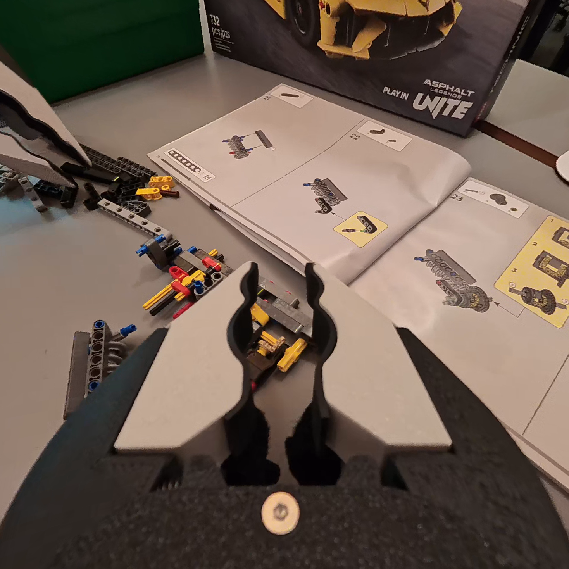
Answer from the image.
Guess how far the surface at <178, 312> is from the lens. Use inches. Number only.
8.5
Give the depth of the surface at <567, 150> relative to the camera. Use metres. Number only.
0.315
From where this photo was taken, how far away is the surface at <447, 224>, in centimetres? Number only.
25.8
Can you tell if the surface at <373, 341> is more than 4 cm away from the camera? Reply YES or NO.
YES.
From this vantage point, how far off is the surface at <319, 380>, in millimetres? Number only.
77
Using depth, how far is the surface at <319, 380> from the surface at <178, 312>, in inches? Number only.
6.4
